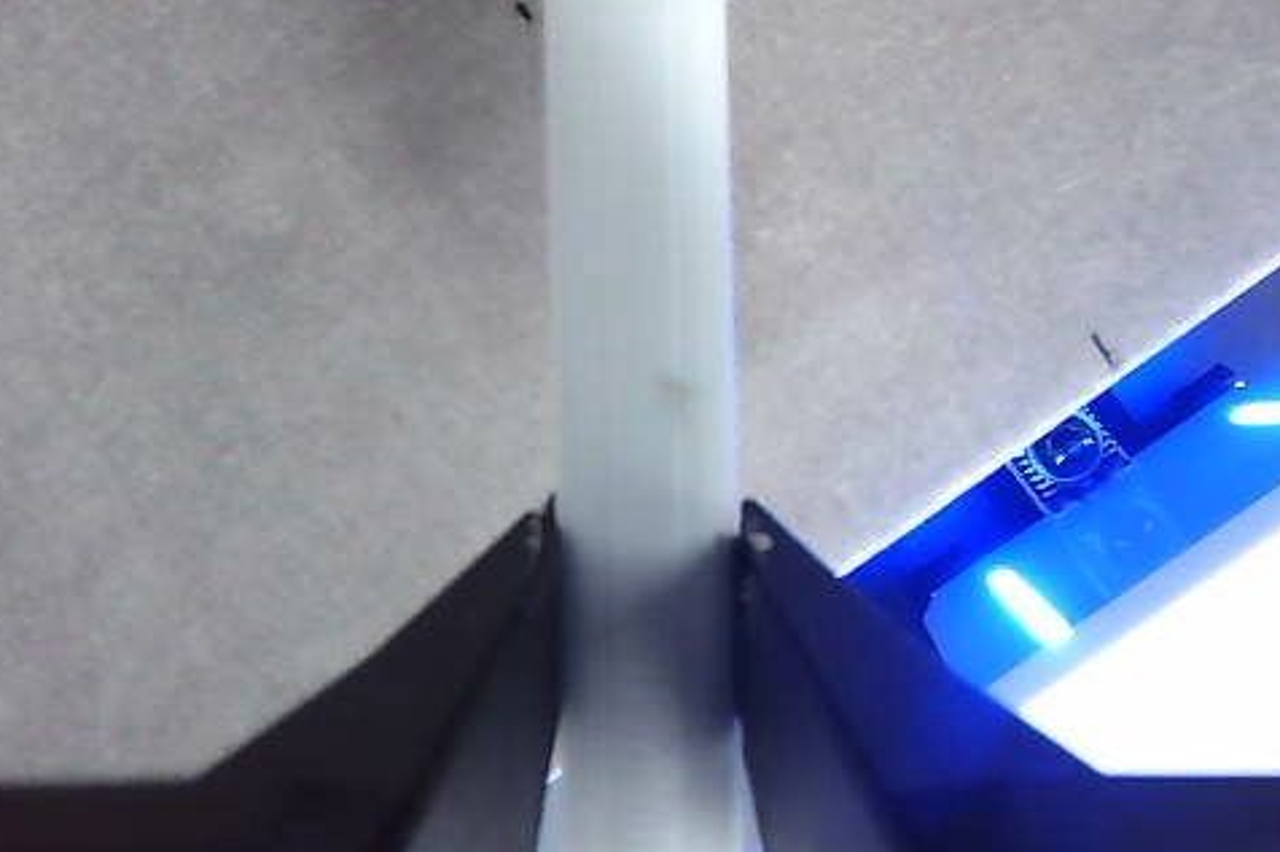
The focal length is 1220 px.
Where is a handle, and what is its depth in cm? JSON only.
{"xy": [633, 189], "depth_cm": 11.3}
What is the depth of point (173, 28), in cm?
29.0
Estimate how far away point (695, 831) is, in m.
0.114
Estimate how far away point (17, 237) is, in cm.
29.0
